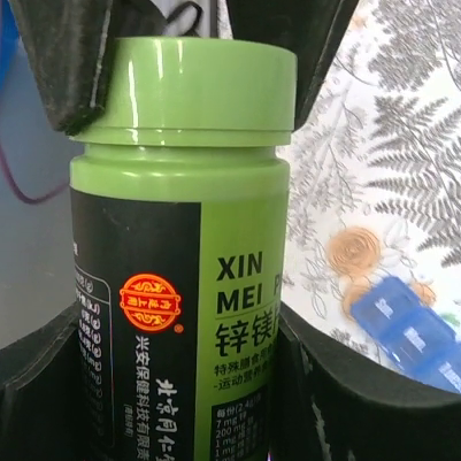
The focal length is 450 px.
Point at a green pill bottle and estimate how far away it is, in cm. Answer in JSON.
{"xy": [179, 178], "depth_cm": 8.0}
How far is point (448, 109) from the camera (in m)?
0.342
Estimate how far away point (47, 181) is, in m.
0.590
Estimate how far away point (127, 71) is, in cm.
7.7
